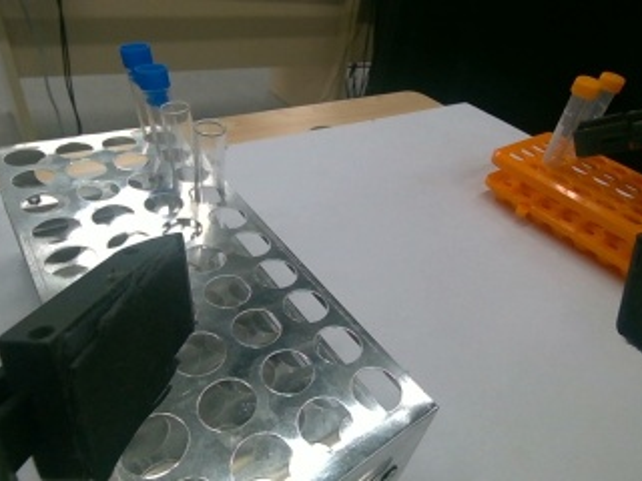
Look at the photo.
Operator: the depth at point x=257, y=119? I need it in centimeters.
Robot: 54.6
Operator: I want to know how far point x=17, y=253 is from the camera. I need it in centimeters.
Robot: 29.3
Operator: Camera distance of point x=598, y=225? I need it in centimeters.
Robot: 36.0
